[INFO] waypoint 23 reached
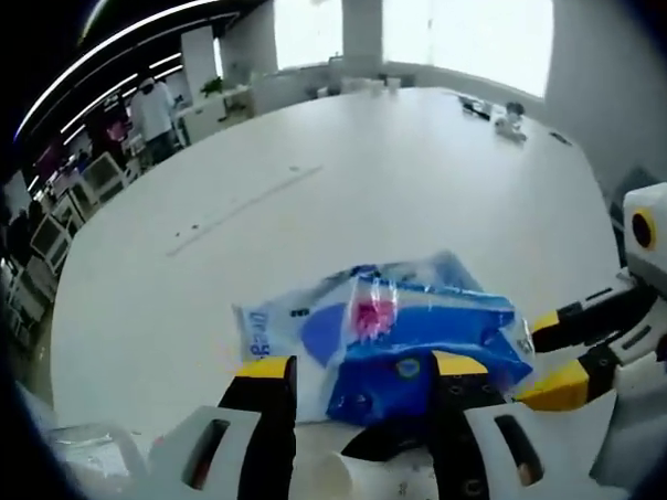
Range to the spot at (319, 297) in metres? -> 0.210m
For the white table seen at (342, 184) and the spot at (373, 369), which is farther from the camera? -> the white table seen at (342, 184)
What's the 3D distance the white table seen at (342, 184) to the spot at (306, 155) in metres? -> 0.148m
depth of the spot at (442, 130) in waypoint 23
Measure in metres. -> 0.533m
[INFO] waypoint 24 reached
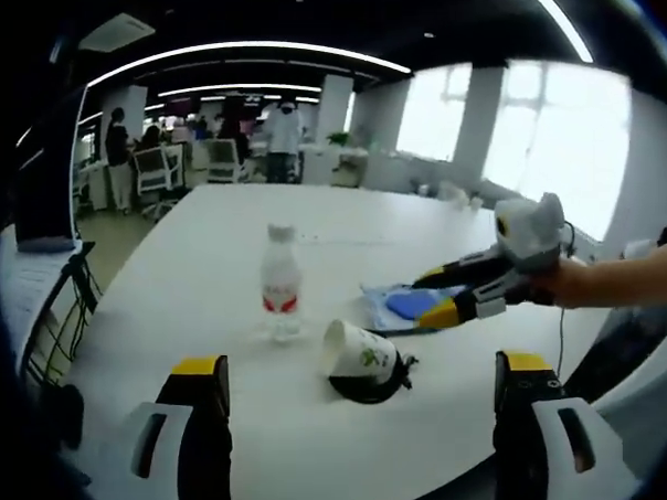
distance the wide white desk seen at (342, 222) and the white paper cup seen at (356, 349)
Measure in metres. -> 0.545m
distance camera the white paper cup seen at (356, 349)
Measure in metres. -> 0.248m
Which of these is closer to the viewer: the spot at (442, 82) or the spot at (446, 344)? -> the spot at (446, 344)
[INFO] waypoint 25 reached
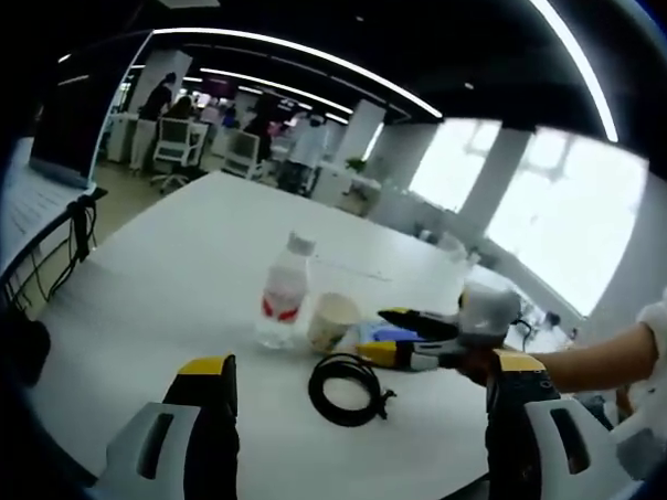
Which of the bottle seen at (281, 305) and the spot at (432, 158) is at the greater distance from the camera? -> the spot at (432, 158)
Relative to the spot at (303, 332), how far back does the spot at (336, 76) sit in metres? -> 3.805m
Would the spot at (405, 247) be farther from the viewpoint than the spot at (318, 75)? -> no
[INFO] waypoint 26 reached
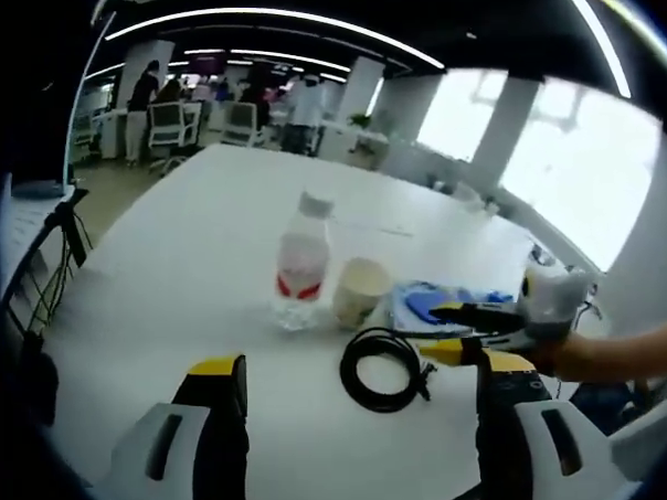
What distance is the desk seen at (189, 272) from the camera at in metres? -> 0.311m
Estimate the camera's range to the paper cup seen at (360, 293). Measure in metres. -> 0.261m
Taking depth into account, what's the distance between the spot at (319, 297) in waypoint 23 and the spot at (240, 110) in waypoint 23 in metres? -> 3.854m
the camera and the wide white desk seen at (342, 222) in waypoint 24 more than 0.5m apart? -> yes
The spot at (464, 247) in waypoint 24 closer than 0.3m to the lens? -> no
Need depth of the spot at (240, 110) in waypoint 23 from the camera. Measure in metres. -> 2.996m
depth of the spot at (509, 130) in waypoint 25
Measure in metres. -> 2.482m
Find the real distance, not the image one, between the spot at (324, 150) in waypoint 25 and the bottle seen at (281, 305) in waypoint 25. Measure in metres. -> 2.777m
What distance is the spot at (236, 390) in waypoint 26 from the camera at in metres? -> 0.077m
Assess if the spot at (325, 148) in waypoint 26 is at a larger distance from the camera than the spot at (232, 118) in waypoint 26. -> yes
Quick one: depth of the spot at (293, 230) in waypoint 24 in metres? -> 0.261m
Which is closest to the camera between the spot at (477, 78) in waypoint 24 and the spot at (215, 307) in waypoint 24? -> the spot at (215, 307) in waypoint 24
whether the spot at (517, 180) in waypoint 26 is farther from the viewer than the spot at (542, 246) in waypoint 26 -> yes
